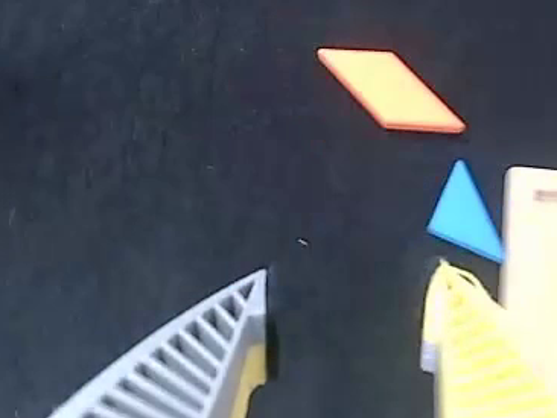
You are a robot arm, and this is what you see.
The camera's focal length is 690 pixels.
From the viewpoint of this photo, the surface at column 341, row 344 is 29 centimetres away.
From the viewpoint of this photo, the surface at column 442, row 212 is 30 centimetres away.
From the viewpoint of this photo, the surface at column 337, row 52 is 32 centimetres away.
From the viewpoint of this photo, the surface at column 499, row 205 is 29 centimetres away.
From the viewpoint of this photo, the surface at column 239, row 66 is 32 centimetres away.
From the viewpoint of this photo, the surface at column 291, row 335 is 29 centimetres away.
